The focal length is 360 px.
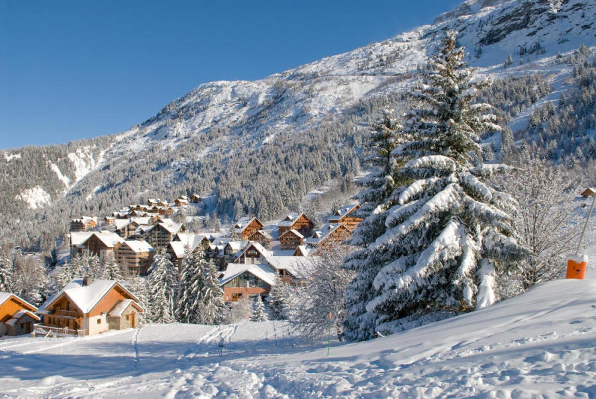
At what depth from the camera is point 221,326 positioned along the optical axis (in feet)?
95.4

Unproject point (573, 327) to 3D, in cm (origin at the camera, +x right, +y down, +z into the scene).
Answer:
(515, 240, 664)

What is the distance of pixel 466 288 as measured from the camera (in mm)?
10492

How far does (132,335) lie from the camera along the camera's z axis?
89.5 feet

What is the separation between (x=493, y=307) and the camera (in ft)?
32.2

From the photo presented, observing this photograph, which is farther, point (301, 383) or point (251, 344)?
point (251, 344)

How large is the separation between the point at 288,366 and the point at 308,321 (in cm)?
1173

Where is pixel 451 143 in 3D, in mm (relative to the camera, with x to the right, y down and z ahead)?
(5697, -2067, 13180)

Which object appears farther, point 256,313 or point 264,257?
point 264,257

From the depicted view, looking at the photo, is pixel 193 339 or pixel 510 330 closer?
pixel 510 330

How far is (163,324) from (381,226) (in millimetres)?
24643

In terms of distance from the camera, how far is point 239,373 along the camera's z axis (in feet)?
31.1

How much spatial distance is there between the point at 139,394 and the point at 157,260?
34.1m

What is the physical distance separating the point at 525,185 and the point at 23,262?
97.1m

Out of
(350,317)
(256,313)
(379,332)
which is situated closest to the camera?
(379,332)

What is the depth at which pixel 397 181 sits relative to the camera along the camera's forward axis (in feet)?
51.4

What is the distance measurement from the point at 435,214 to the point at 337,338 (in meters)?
12.6

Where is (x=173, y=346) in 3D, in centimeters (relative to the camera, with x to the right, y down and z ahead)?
(-804, 946, 2292)

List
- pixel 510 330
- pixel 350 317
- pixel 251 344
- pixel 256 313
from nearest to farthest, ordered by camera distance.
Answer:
pixel 510 330
pixel 350 317
pixel 251 344
pixel 256 313

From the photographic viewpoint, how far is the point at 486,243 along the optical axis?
11438 millimetres

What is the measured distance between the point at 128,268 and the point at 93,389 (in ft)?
249

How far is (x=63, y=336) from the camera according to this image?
28.6 m

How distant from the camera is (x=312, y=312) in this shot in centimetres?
2077
